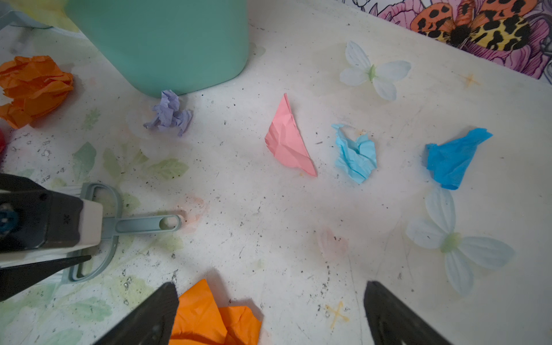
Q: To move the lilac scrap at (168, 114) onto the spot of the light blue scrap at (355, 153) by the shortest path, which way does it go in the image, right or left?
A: right
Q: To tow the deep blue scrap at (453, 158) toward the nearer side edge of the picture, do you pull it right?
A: yes
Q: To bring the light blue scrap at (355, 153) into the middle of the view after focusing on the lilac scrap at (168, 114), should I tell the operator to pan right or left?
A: right
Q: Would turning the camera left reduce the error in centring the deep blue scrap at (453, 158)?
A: no
